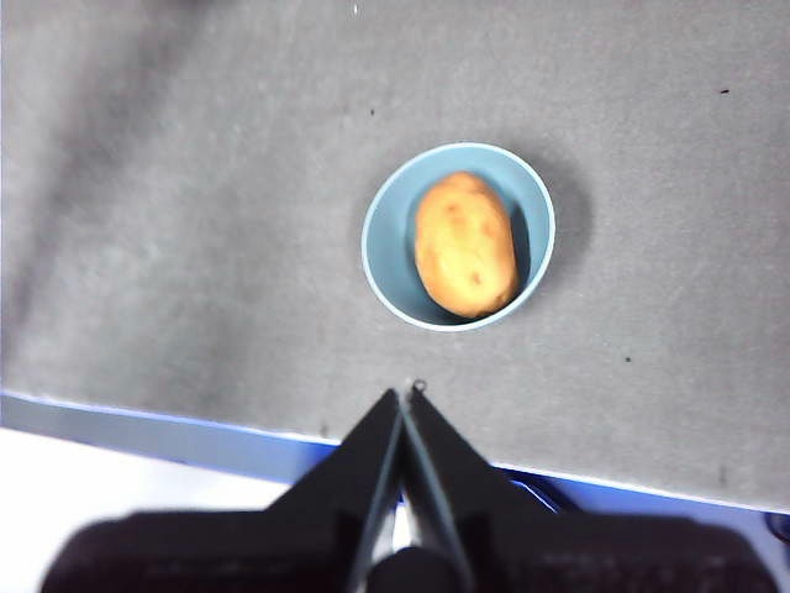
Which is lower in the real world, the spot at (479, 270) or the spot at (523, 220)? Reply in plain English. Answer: The spot at (523, 220) is lower.
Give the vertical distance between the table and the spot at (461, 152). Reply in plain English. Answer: Its height is 2.0 inches.
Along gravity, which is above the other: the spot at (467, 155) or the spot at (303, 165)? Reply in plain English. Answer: The spot at (467, 155) is higher.
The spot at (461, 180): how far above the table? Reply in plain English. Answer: It's 2.0 inches up.
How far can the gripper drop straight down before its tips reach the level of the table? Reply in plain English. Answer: The tips are 9.5 inches up.
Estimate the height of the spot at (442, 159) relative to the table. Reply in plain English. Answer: Its height is 1.9 inches.
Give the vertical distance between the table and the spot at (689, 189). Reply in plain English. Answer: It's 0.0 inches up.
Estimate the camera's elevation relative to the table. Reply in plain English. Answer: The camera is at 14.5 inches.
